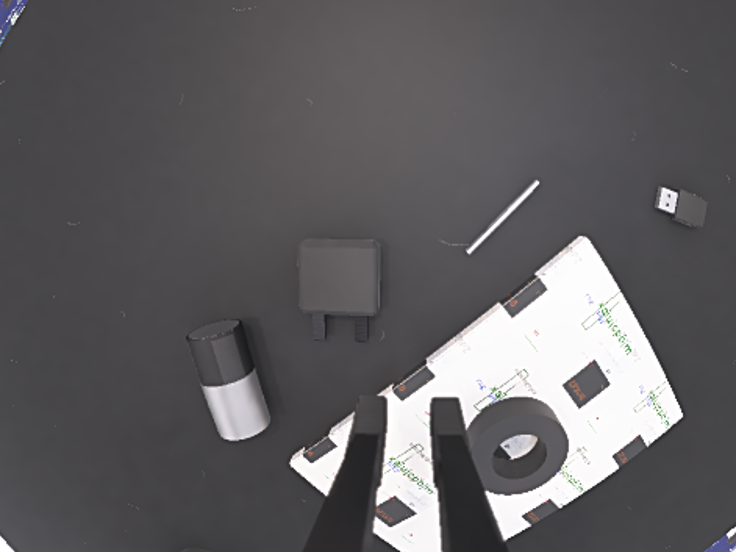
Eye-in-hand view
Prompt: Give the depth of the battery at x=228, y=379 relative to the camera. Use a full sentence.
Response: The camera is separated from the battery at x=228, y=379 by 0.189 metres.

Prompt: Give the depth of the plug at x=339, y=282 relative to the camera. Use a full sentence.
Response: The camera is separated from the plug at x=339, y=282 by 0.187 metres.

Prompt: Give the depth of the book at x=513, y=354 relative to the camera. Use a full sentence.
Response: The camera is separated from the book at x=513, y=354 by 0.190 metres.

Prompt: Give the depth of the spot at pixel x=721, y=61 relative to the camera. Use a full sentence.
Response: The camera is separated from the spot at pixel x=721, y=61 by 0.144 metres.

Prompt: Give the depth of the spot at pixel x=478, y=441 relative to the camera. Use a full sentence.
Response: The camera is separated from the spot at pixel x=478, y=441 by 0.182 metres.

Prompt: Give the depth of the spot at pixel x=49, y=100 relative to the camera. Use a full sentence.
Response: The camera is separated from the spot at pixel x=49, y=100 by 0.202 metres.

